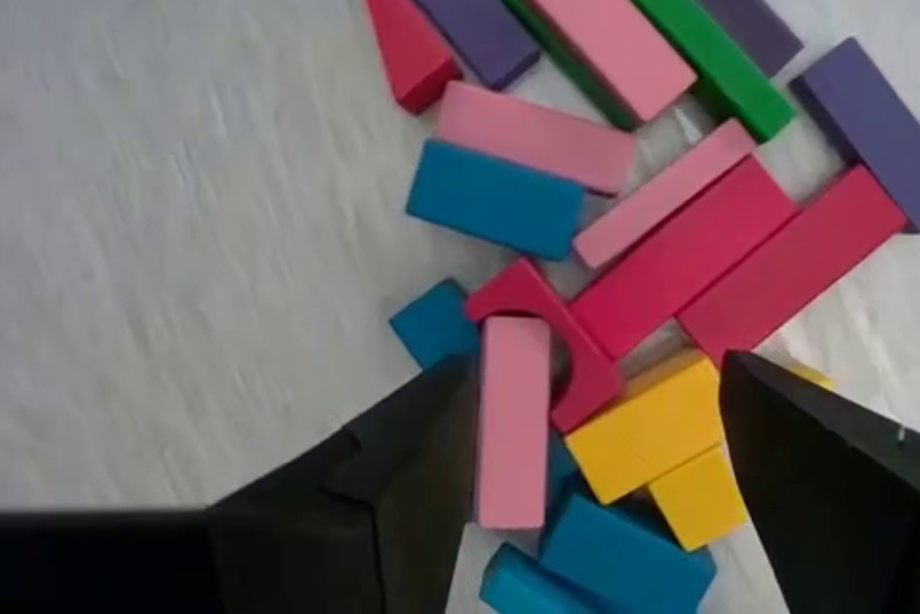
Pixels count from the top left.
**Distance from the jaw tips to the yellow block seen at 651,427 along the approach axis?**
0.095 m

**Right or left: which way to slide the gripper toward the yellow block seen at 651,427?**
right

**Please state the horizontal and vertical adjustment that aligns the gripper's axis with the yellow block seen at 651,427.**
right: 0.028 m / down: 0.076 m

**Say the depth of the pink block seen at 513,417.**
0.225 m

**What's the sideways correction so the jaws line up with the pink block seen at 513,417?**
left: 0.022 m

